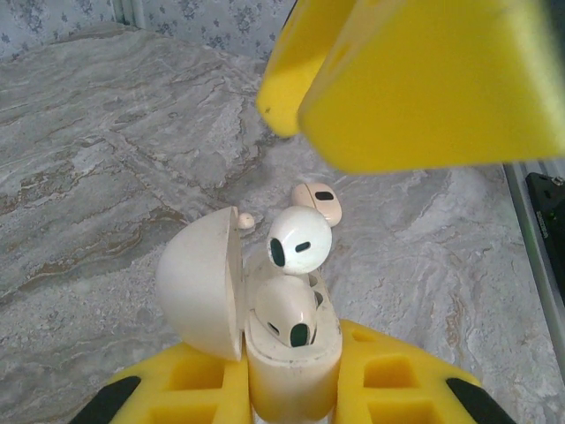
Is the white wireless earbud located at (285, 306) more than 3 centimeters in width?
no
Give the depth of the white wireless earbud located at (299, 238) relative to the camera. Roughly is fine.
7 centimeters
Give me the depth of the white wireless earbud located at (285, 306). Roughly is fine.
7 centimeters
